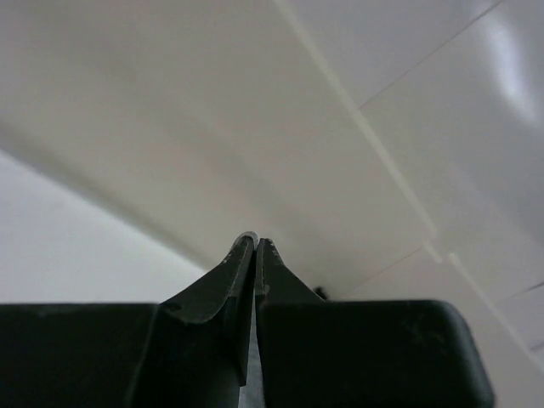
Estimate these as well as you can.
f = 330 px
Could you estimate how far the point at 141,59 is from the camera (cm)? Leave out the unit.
55.7
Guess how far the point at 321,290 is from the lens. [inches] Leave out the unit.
42.3
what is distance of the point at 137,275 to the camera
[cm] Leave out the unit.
63.8
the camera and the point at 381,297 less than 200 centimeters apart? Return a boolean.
True
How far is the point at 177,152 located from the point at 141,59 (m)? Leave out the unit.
0.188
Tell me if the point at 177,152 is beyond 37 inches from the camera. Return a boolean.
False
